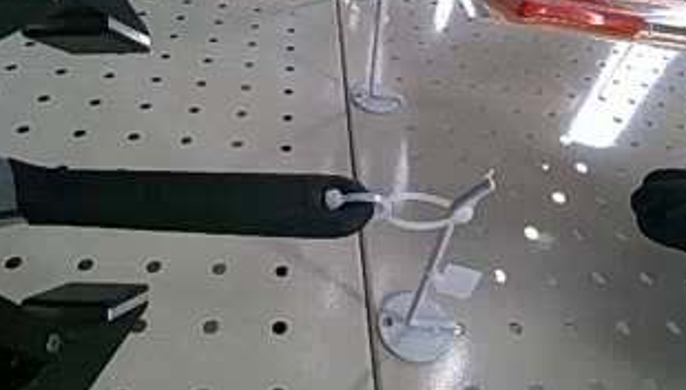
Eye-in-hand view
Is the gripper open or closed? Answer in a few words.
The gripper is open.
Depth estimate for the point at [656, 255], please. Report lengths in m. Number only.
0.27
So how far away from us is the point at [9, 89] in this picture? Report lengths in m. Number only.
0.29
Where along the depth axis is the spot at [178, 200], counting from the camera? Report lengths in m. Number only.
0.14
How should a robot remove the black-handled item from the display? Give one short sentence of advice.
Hold the black handle firmly and ease its loop over the hook's upturned tip instead of yanking it.
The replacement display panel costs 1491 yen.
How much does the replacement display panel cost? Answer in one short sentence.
The replacement display panel costs 1491 yen.
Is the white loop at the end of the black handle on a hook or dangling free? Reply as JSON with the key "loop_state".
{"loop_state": "on a hook"}
